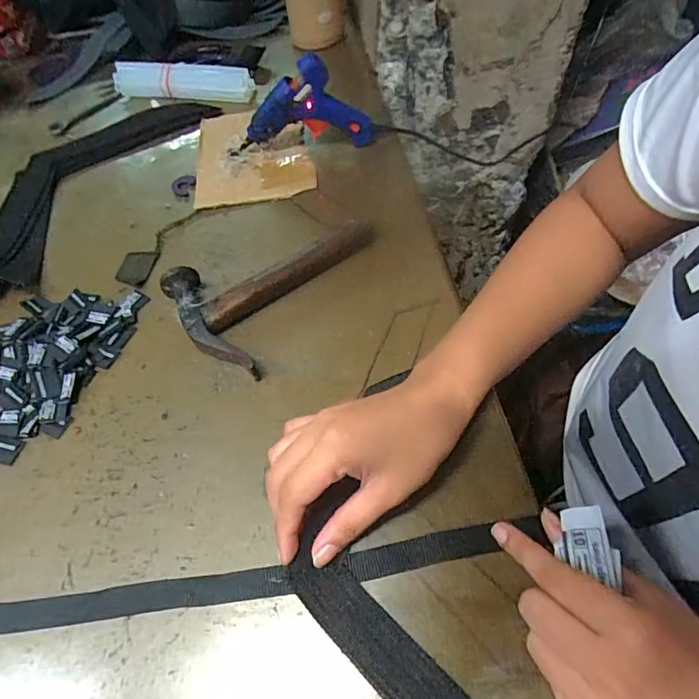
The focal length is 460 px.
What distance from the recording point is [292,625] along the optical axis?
0.260 metres

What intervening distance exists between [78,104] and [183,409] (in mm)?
542

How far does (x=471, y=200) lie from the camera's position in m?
0.680

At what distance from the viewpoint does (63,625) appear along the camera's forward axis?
0.874ft

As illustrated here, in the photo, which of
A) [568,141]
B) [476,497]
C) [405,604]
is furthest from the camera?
[568,141]

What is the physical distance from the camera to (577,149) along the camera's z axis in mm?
754

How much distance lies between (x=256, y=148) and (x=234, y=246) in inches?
5.43

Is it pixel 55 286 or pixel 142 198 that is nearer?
pixel 55 286

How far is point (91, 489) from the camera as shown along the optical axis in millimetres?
312

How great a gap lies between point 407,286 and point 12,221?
0.394 metres

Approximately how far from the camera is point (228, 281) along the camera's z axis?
0.413m

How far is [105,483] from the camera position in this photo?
314 millimetres

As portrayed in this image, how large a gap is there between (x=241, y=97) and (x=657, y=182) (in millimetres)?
493

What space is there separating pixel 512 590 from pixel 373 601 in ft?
0.260

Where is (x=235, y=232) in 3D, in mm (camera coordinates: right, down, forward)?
(-113, -116, 448)

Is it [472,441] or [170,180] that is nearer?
[472,441]

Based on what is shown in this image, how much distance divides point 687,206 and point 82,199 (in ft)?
1.750

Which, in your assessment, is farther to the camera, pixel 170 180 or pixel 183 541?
pixel 170 180

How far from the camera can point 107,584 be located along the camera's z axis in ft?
0.909

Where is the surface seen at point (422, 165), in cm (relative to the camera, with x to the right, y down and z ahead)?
(9.8, -25.1, 62.4)

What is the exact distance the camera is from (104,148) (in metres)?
0.534

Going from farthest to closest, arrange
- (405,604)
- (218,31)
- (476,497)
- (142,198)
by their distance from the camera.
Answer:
1. (218,31)
2. (142,198)
3. (476,497)
4. (405,604)

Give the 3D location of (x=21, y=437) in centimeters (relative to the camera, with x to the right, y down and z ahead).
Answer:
(-24.4, 6.5, 33.5)
